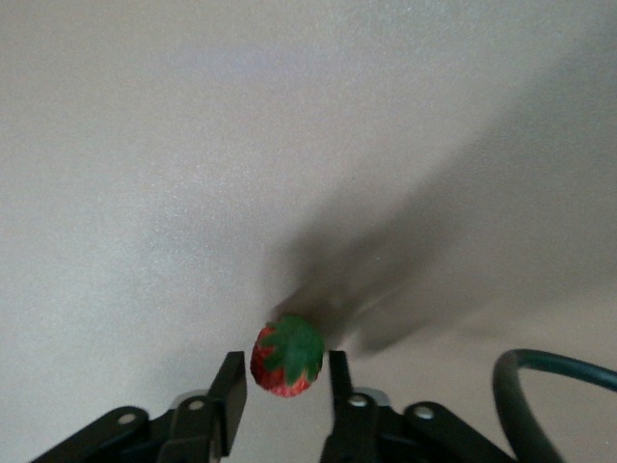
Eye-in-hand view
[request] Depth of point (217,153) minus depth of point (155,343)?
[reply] -3.5 cm
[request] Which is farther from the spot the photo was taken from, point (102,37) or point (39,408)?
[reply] point (39,408)
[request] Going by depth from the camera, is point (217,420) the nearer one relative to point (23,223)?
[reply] yes
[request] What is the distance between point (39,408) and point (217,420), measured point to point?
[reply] 16.8 cm
